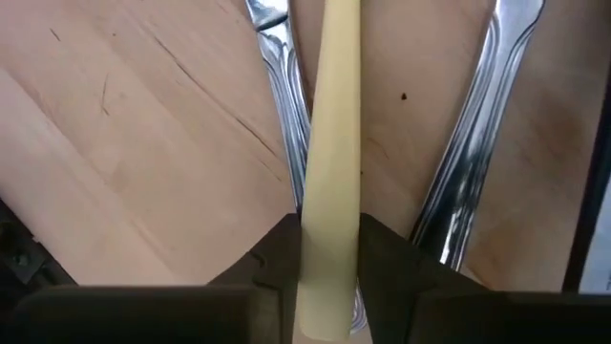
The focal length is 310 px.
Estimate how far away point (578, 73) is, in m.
0.084
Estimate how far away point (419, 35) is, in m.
0.092
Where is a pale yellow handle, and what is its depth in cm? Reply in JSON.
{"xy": [331, 194], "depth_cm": 8.7}
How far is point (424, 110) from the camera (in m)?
0.097
